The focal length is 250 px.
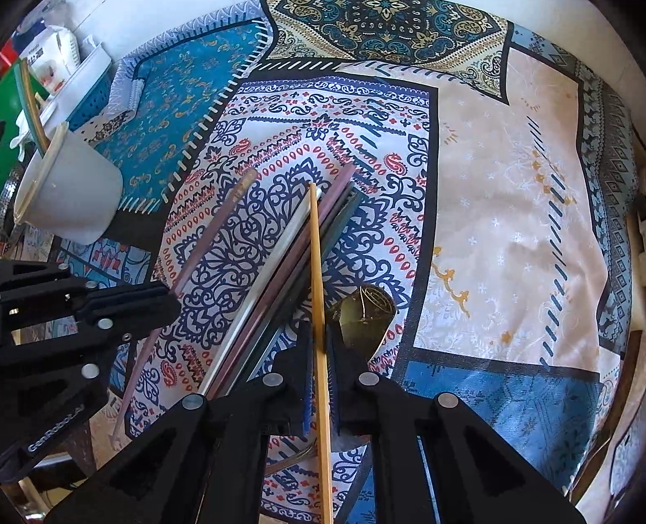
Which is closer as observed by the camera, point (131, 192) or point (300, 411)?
point (300, 411)

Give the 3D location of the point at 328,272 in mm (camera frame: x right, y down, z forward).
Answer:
(3, 5, 135)

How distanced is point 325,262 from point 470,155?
0.123 m

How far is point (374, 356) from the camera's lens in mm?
122

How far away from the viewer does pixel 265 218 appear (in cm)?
14.8

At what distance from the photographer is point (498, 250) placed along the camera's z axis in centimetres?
12.5

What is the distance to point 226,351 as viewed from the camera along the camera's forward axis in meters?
0.129

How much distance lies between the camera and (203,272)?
0.475ft

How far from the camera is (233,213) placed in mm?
152

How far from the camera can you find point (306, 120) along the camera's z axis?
164 mm

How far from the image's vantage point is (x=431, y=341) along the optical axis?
120 millimetres

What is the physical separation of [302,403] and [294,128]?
16.6 cm

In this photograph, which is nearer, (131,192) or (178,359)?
(178,359)

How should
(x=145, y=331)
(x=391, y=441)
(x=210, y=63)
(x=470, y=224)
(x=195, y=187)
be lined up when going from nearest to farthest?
(x=391, y=441) < (x=145, y=331) < (x=470, y=224) < (x=195, y=187) < (x=210, y=63)

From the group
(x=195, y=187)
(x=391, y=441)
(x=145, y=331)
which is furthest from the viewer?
(x=195, y=187)

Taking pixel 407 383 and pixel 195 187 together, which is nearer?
pixel 407 383

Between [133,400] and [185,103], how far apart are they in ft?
0.887

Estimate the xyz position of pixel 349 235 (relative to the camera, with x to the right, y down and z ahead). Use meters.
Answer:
(0.014, -0.014, 0.137)

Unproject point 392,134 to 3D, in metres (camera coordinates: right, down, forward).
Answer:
(0.047, -0.086, 0.152)

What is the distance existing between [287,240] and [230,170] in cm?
6.9

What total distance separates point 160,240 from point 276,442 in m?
0.153

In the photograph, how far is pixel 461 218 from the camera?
132 millimetres

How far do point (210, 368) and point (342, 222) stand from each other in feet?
0.372
